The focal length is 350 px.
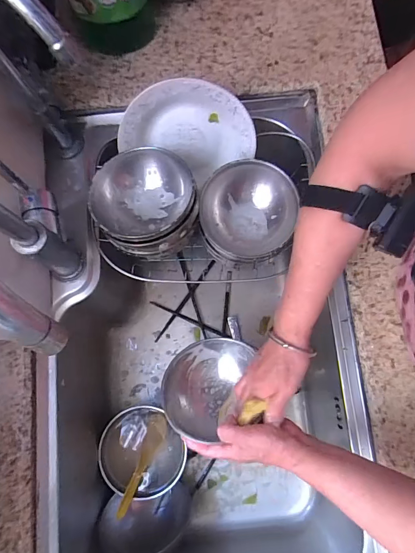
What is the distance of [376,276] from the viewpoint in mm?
457

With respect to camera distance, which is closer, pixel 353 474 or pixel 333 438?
pixel 353 474

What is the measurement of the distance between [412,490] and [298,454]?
0.351 ft

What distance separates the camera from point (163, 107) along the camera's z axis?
1.614 feet

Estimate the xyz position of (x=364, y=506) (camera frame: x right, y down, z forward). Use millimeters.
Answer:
(147, 215, 304)

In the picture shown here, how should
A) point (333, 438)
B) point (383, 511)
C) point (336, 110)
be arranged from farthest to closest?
point (333, 438), point (336, 110), point (383, 511)

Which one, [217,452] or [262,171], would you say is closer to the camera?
[217,452]

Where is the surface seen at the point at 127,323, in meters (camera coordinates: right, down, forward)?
(-0.153, 0.092, 0.669)

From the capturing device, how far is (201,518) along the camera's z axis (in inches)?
22.86

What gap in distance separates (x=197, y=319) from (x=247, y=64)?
0.437m

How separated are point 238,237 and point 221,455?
30.8 centimetres

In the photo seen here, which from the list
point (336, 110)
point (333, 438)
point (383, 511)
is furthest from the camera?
point (333, 438)

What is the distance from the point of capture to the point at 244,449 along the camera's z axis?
381 mm

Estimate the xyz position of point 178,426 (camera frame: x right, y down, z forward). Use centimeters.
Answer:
(-3.6, 18.7, 42.0)

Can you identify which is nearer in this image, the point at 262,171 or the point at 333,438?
the point at 262,171

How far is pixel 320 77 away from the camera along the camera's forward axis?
53.6 cm

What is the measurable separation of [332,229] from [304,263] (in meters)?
0.042

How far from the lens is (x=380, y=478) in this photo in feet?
1.028

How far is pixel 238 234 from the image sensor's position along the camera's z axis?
21.36 inches

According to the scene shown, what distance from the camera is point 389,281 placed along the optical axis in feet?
1.488

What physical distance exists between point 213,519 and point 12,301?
0.566 meters

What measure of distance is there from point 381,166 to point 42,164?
45.1cm

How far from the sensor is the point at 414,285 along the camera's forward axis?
0.363 m
